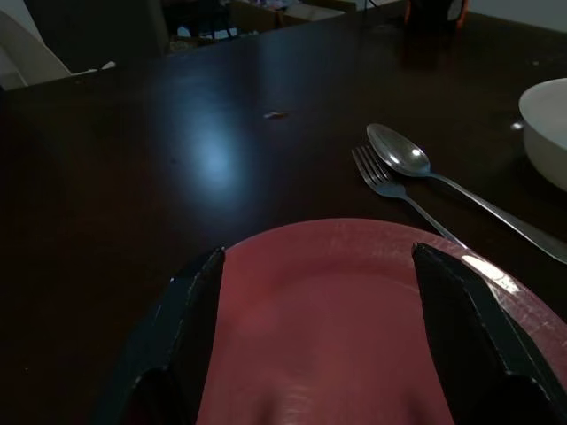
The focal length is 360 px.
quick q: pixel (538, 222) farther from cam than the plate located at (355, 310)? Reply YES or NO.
YES
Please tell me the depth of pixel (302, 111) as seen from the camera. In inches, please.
I'd say 16 inches.
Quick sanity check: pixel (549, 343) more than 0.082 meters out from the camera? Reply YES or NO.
YES
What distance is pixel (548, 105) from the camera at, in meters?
Roughly 0.29 meters from the viewpoint.
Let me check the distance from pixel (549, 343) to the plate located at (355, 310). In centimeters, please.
Estimated: 9 centimeters.
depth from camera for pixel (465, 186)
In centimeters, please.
29 centimeters, roughly.
